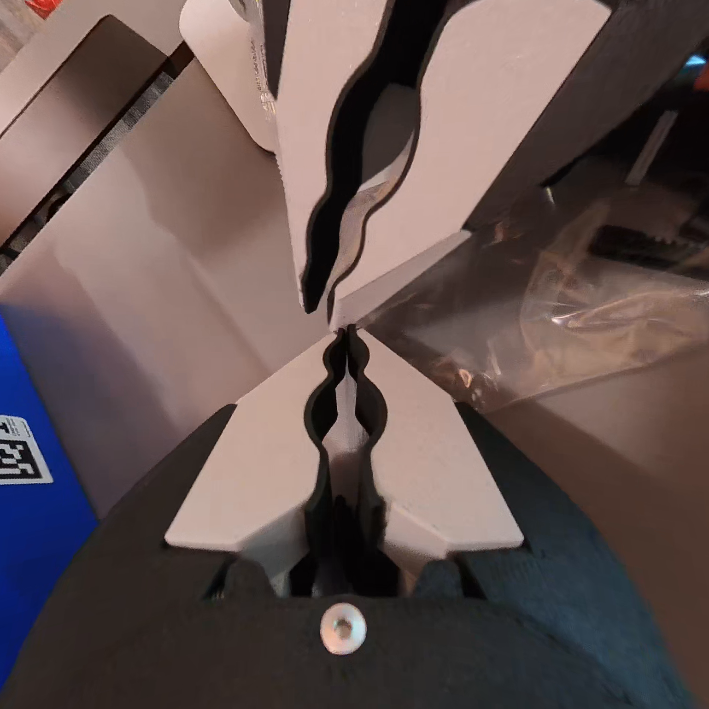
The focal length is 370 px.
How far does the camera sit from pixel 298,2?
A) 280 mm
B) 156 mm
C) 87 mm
C) 87 mm
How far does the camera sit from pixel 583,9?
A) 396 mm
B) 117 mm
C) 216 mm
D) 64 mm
D) 64 mm
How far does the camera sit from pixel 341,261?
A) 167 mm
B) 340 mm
A) 167 mm
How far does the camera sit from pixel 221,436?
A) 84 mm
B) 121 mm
A) 84 mm
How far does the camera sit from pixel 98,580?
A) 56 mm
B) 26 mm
A) 56 mm
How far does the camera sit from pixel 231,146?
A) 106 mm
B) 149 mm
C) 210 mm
C) 210 mm
